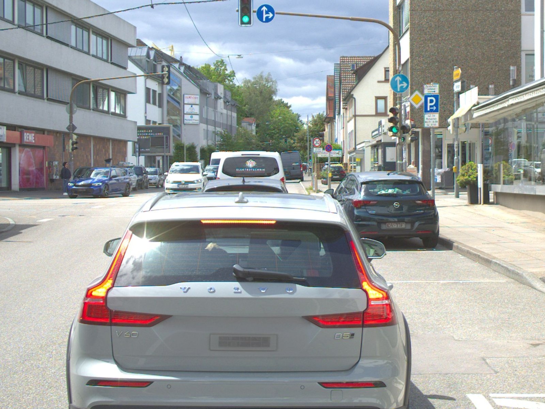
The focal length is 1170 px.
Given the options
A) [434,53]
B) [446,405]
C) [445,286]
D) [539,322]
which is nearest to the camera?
[446,405]

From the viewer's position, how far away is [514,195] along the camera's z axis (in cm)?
3329

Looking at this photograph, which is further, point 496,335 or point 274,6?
point 274,6

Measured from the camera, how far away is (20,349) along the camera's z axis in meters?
10.6

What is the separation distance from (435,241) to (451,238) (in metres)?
1.11

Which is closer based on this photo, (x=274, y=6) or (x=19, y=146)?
(x=274, y=6)

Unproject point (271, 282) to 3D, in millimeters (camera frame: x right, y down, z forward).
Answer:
(-4, 485, 7342)

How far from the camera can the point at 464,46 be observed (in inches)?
2081

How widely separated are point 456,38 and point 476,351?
4373 centimetres

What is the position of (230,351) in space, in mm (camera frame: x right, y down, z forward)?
(-204, 703, 5628)

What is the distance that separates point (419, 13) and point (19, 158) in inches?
891

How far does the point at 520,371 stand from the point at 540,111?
73.3 feet

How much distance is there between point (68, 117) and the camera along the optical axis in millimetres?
68818

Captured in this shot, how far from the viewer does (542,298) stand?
1464 centimetres

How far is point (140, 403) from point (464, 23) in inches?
1930

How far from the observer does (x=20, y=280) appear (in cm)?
1691

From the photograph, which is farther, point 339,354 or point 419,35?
point 419,35

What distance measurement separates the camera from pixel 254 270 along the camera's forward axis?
7447mm

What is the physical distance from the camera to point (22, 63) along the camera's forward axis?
62.9 m

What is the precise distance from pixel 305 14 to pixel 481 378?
27811 millimetres

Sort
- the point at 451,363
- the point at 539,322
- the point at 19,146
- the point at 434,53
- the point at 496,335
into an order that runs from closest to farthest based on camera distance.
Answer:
the point at 451,363 → the point at 496,335 → the point at 539,322 → the point at 434,53 → the point at 19,146

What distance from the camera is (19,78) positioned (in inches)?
2473

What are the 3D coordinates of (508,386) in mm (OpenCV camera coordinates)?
(1793, 1373, 8844)
